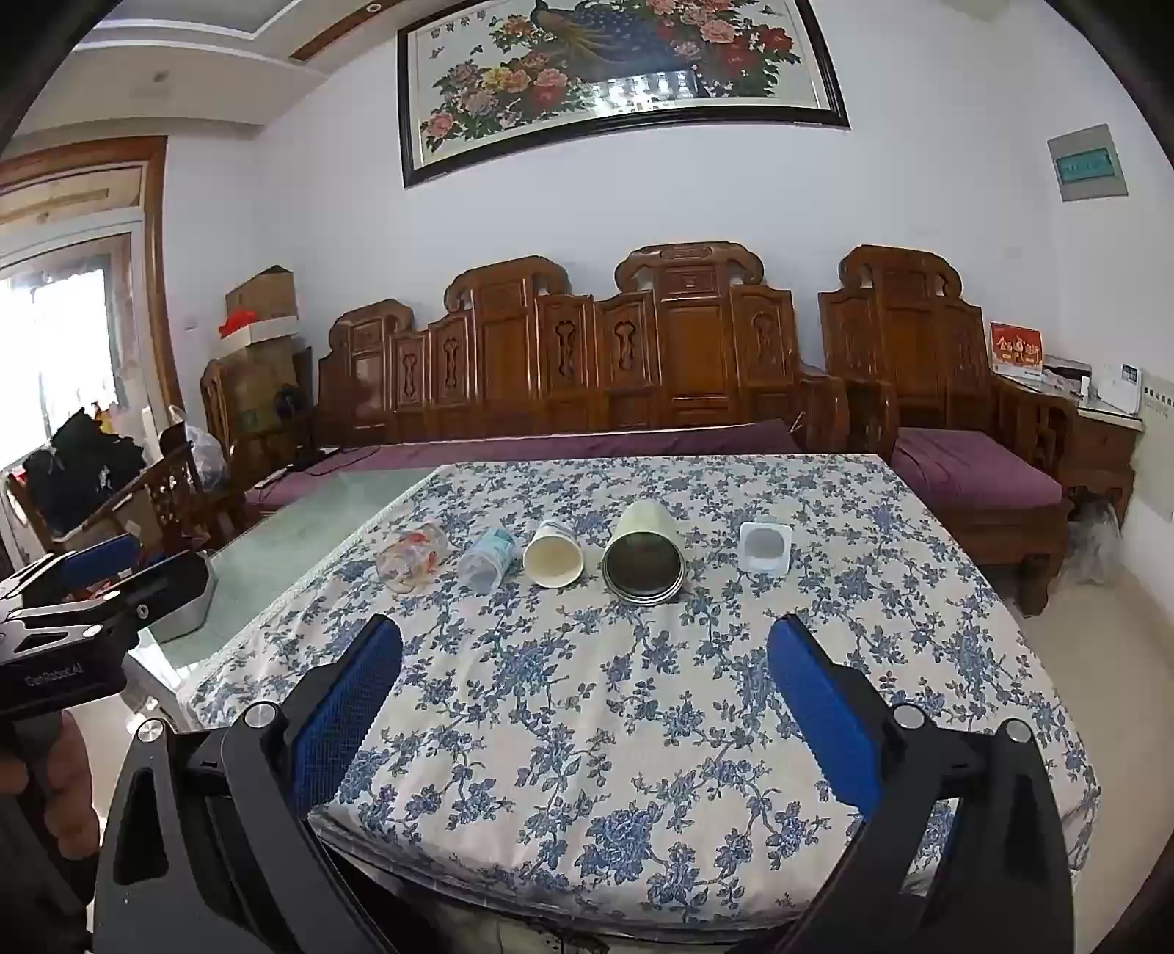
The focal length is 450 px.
Q: If a robot that mixes up left and right were told to grab the one on the left in this view, which of the small square white cup @ column 764, row 547 or the white paper cup @ column 552, row 555 would it grab? Return JSON.
A: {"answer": "the small square white cup"}
Q: Would the NumPy slice img[:, img.shape[1] // 2:] include the small square white cup @ column 764, row 547? Return JSON.
A: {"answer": "yes"}
